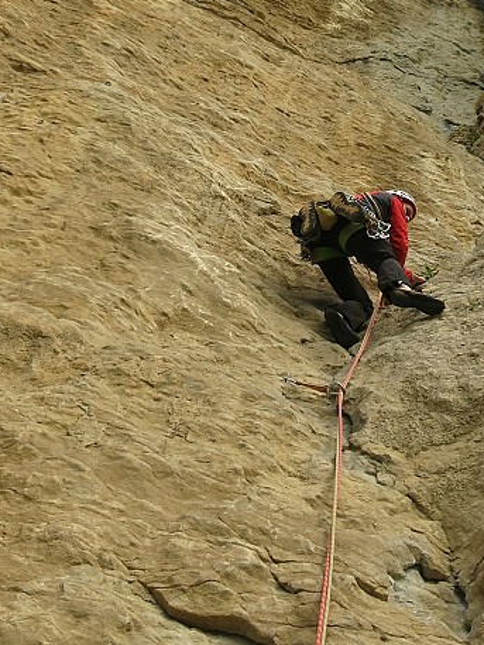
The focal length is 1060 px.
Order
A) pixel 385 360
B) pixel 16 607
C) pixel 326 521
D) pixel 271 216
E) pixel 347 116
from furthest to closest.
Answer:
pixel 347 116 > pixel 271 216 > pixel 385 360 > pixel 326 521 > pixel 16 607

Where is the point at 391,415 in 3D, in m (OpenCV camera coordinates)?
(0.78, 0.48, 5.57)

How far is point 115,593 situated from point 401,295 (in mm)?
3506

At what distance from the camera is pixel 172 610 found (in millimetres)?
3932

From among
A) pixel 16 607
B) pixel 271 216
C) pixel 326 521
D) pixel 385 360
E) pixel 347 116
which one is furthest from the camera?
pixel 347 116

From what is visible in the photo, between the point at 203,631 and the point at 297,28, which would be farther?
the point at 297,28

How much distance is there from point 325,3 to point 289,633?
10.1 meters

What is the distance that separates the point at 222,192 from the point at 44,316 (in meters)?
2.60

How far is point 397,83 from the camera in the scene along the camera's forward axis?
11887 millimetres

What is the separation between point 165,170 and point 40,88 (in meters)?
1.16

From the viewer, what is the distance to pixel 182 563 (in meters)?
4.12

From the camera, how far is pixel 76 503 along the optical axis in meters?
4.24

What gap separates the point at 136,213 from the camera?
6.59 meters

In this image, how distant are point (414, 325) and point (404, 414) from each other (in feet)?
4.35

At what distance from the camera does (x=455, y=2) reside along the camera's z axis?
46.7 ft

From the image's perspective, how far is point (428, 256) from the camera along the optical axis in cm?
833

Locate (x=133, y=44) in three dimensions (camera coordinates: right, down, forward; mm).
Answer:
(-924, -2365, 9023)

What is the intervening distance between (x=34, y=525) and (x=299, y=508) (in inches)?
44.8

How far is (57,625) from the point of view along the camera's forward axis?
366 centimetres

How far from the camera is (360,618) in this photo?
4092 mm

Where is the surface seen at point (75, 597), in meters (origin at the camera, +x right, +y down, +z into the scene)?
(-0.55, 0.92, 3.79)

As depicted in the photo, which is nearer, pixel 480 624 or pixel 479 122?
pixel 480 624

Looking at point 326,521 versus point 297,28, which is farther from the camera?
point 297,28
